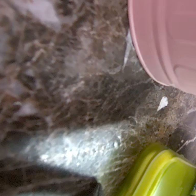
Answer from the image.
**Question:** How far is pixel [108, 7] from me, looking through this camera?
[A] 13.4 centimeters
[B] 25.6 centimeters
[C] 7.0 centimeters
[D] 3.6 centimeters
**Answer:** [C]

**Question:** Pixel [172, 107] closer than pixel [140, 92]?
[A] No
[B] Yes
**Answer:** [A]

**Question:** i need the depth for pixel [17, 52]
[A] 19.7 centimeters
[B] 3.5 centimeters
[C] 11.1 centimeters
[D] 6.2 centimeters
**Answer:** [D]

